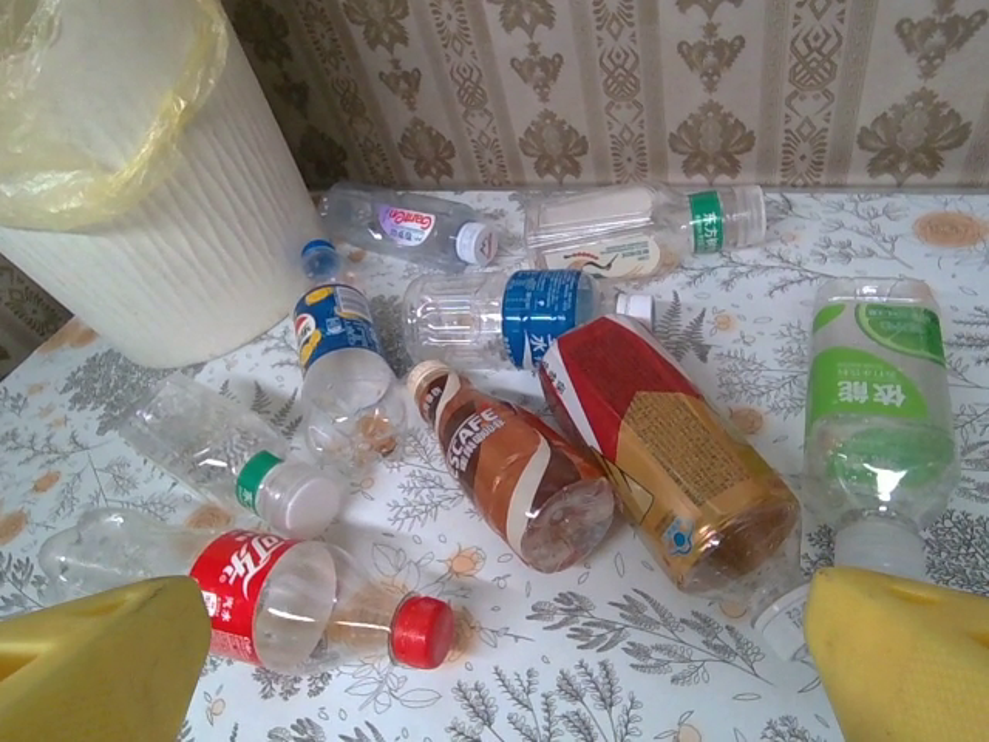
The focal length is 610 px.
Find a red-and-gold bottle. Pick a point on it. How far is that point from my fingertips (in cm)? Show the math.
Where the fingertips would meet: pixel (506, 600), depth ~ 9.3 cm
Red-and-gold bottle: pixel (665, 449), depth ~ 26.9 cm
Forward = object depth - fingertip depth = 26.9 - 9.3 = 17.6 cm
Right of the fingertips ~ 7.3 cm
Down from the fingertips ~ -0.1 cm
Straight-line distance = sqrt(forward**2 + right**2 + down**2) = sqrt(17.6**2 + 7.3**2 + (-0.1)**2) = 19.1 cm
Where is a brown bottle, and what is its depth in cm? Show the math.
Pixel: (510, 464)
Opposite edges: (469, 493), (542, 420)
Span in the image = sqrt((542 - 469)**2 + (493 - 420)**2) = 103 px
Physical span ~ 5.3 cm
Distance = focal length * physical span / span in the image = 610 * 5.3 / 103 = 31.4 cm
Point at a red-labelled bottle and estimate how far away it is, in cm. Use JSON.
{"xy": [294, 595], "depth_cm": 29.1}
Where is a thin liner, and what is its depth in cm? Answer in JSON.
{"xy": [108, 93], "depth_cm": 35.2}
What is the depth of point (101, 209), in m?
0.382
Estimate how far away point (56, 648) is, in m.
0.068
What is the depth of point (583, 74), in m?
0.500
